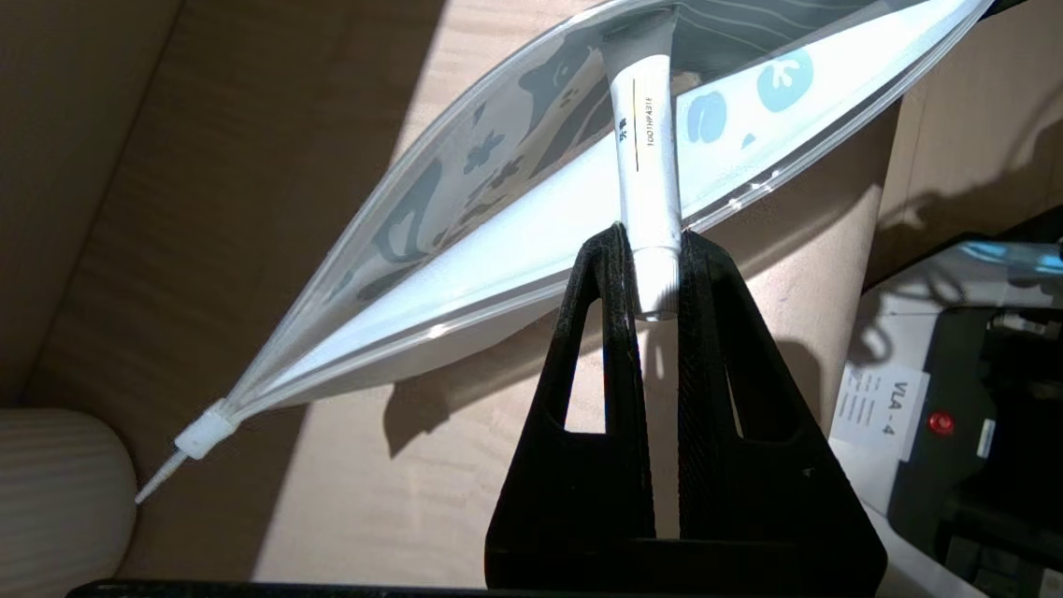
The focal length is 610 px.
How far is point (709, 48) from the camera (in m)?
0.14
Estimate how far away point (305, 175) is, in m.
0.29
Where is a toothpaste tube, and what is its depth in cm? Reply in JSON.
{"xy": [645, 159], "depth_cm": 12.2}
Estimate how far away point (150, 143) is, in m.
0.31
